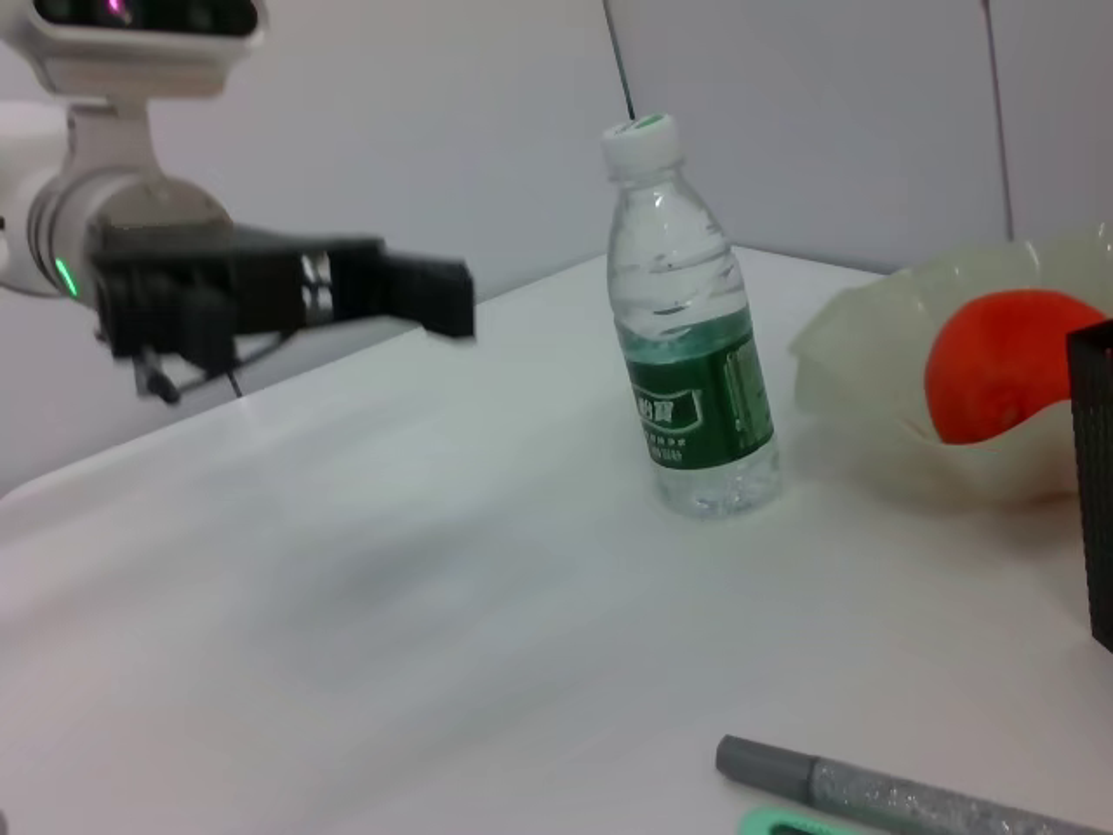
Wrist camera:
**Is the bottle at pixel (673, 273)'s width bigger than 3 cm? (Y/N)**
Y

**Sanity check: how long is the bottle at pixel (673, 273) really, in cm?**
17.9

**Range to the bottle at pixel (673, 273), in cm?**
44.1

